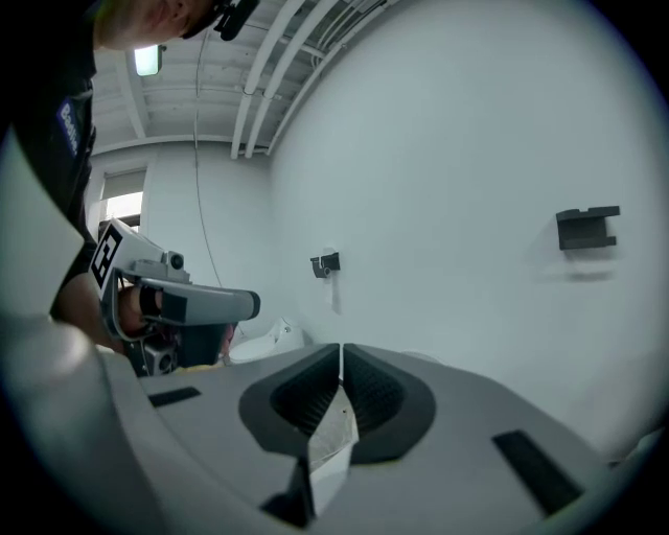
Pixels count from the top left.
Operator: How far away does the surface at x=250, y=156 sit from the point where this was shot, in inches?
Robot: About 64.2 in
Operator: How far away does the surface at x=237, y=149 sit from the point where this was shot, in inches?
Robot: About 57.1 in
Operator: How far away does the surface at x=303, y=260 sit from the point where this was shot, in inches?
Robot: About 51.4 in
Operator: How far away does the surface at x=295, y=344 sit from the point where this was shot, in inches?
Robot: About 47.8 in
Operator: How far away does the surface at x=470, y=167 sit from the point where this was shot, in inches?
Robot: About 14.6 in
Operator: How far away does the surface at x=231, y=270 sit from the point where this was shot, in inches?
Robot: About 60.6 in
